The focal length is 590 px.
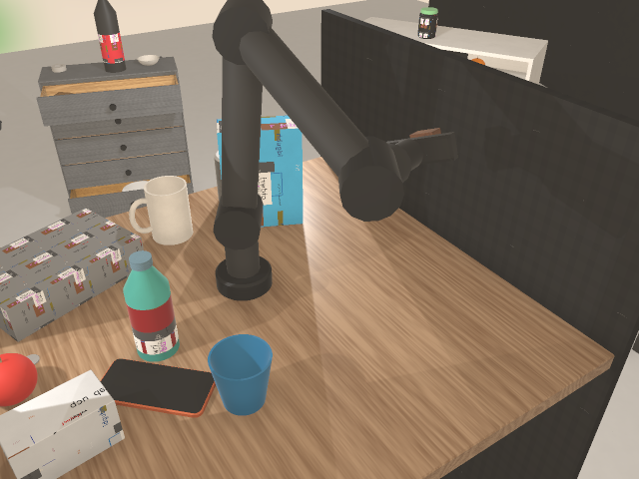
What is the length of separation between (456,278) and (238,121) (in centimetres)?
47.6

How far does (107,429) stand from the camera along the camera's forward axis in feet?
2.392

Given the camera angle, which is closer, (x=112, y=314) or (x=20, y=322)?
(x=20, y=322)

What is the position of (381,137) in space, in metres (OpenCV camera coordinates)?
(0.128, -0.211, 1.212)

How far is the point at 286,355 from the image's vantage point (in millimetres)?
880

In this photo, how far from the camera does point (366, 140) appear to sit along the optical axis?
699mm

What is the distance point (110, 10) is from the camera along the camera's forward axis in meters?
2.371

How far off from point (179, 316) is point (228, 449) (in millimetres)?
274

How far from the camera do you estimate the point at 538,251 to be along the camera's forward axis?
3.114 feet

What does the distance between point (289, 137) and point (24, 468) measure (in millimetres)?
664

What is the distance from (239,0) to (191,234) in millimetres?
506

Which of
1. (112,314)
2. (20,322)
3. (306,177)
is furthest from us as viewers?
(306,177)

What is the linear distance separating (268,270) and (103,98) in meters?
1.658

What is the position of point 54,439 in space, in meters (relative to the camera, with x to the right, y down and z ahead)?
(-0.306, 0.231, 0.680)

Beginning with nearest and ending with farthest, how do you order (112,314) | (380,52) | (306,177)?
(112,314) < (380,52) < (306,177)

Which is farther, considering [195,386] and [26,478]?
[195,386]

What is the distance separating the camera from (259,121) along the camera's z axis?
841 mm

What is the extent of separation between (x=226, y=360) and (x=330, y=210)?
0.504 meters

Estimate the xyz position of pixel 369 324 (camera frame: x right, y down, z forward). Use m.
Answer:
(0.080, 0.136, 0.937)

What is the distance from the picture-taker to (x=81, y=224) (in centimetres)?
106.1

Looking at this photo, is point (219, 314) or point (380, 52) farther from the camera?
point (380, 52)

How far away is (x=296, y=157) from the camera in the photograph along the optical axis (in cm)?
109.8

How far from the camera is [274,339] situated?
0.908 m
